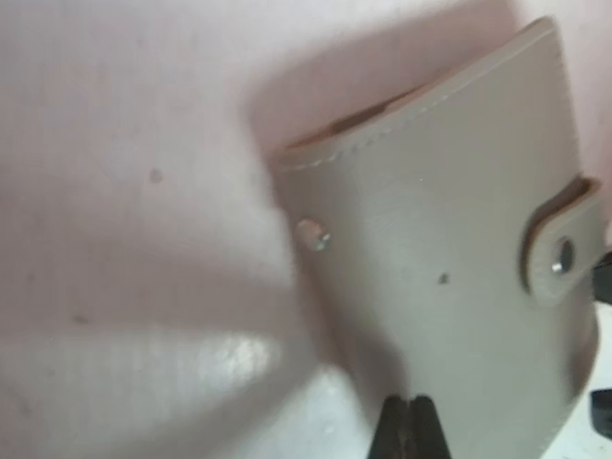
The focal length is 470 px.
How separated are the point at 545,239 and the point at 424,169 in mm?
46

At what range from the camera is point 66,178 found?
83 mm

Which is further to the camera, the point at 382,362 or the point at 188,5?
the point at 382,362

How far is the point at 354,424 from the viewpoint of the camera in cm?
12.0

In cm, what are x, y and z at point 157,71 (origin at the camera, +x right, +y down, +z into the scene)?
(-2.4, -2.5, 8.3)

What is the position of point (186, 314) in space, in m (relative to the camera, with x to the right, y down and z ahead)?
(-0.021, 0.014, 0.097)

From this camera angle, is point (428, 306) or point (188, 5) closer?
point (188, 5)

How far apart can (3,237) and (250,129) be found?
0.131 feet

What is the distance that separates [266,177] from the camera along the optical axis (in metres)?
0.095

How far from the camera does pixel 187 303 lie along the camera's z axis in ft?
0.316

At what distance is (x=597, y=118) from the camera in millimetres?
130

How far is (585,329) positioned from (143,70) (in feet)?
0.480

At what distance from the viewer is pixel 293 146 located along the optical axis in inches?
3.73

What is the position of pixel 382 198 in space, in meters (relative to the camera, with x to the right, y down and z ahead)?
(0.016, -0.006, 0.093)

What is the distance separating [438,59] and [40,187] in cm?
8.0

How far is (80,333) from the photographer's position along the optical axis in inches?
3.55

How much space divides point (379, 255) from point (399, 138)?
0.023 m

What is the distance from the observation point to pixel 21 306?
3.36 inches

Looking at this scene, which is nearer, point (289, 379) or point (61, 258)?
point (61, 258)

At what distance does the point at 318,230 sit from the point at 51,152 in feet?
0.148

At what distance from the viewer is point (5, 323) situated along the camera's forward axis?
8.5cm
